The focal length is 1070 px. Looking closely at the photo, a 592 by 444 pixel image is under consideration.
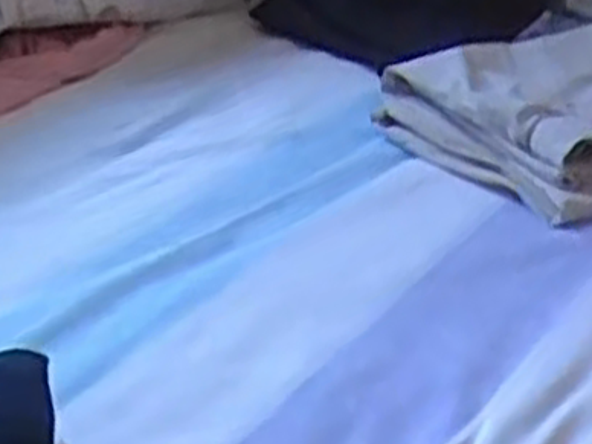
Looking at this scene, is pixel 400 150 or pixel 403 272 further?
pixel 400 150

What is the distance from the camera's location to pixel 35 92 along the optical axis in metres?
0.951

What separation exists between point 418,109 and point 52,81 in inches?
12.68

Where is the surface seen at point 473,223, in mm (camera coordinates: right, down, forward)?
(133, 1, 790)

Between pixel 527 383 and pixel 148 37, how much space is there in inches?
22.40

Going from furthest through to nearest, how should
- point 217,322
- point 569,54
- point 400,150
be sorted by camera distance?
point 569,54
point 400,150
point 217,322

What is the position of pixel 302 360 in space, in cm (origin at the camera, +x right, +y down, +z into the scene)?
(0.5, 8.6, 66.6)

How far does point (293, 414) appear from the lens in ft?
2.056

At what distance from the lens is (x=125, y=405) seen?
0.637m

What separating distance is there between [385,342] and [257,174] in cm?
22.6

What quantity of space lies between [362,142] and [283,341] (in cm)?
25.5

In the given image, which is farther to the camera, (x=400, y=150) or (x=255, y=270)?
(x=400, y=150)

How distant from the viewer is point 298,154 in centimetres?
87.5

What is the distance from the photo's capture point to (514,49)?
0.998 m

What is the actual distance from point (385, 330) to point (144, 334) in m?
0.154

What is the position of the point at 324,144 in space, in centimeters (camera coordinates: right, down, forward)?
(2.4, -6.4, 88.3)

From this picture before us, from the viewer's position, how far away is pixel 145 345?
68.1 centimetres

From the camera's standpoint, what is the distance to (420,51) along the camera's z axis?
966 mm

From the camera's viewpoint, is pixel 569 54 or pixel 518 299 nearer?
pixel 518 299

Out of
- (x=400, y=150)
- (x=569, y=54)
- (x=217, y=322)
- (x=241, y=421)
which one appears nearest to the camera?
(x=241, y=421)

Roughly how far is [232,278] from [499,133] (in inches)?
10.07

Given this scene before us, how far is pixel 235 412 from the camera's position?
0.627 m

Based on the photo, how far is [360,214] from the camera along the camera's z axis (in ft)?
2.658
